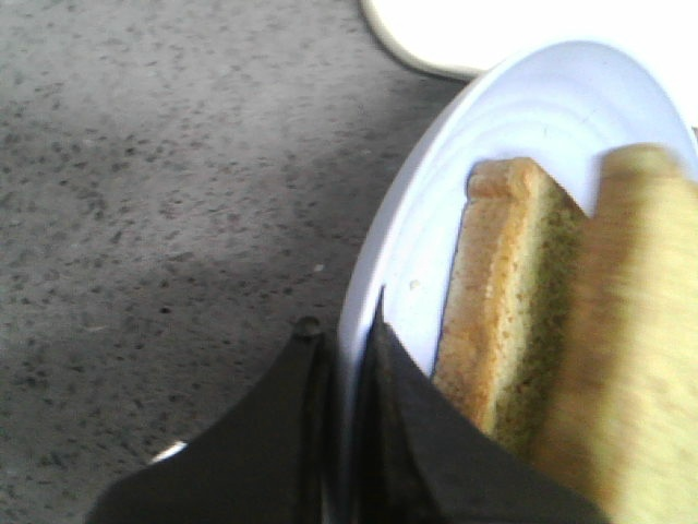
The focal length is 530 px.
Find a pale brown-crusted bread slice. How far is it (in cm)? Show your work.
Position in the image: (500, 344)
Opposite edges: (448, 293), (565, 315)
Size in the image = √((565 − 448)² + (315 − 293)²) = 119 px
Actual size ≈ 3.6 cm
Distance = focal length × actual size / size in the image = 530 × 3.6 / 119 = 16.0 cm
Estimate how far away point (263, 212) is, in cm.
18.2
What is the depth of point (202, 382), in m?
0.168
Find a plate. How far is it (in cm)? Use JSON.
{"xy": [563, 103], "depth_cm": 19.3}
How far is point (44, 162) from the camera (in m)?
0.156
